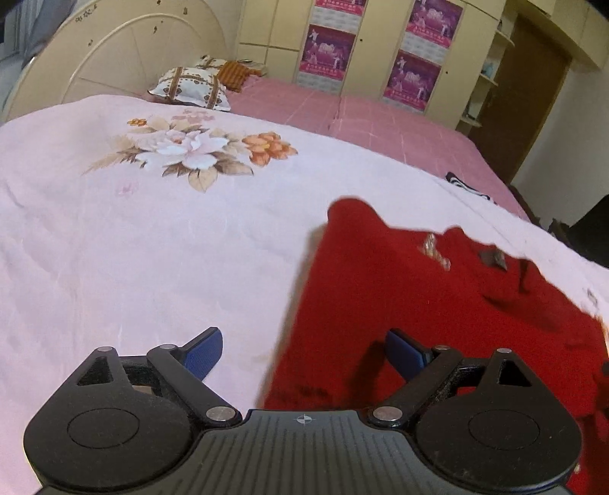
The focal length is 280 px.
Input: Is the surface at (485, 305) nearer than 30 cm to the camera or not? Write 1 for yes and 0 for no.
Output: 1
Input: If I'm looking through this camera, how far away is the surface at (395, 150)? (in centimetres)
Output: I'd estimate 100.1 cm.
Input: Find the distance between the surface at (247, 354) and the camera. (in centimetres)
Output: The camera is 15.7 cm from the surface at (247, 354).
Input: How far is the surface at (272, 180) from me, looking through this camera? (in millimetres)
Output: I'd estimate 276 mm.
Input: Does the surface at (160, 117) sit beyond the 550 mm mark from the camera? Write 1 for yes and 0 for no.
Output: 0
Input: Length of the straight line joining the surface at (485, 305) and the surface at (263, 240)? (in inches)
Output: Best guess: 7.3 in.
